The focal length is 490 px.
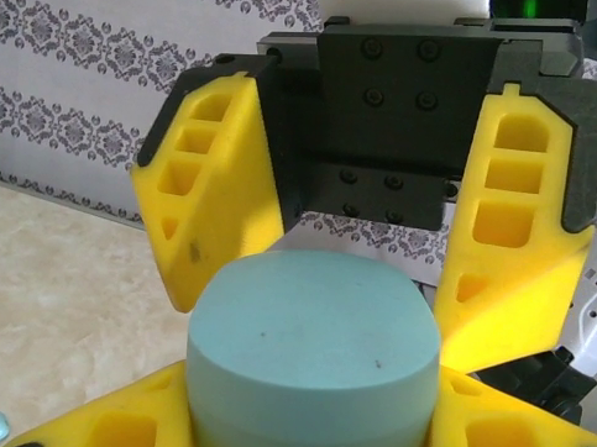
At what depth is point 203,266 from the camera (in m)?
0.123

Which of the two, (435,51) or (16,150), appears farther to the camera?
(16,150)

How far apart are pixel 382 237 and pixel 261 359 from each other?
2.233ft

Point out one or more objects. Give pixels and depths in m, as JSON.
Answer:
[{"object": "closed teal charging case", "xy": [313, 374], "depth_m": 0.061}]

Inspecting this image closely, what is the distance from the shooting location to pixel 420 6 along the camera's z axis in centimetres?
14.0

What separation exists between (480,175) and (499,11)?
0.484 feet

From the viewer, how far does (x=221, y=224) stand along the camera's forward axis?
0.421 feet

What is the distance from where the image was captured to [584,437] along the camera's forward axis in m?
0.063

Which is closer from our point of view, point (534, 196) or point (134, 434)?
point (134, 434)

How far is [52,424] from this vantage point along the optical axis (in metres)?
0.068

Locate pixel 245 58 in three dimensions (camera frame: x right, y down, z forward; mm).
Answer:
(-16, -50, 148)

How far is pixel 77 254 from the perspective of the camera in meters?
0.583

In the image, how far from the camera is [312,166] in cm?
17.2

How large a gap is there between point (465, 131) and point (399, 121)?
20 millimetres

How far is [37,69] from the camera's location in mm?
689

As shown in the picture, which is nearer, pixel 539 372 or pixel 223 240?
pixel 223 240

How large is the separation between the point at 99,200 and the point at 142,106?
0.173 m

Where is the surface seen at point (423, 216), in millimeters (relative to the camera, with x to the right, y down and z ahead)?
(43, -2, 167)
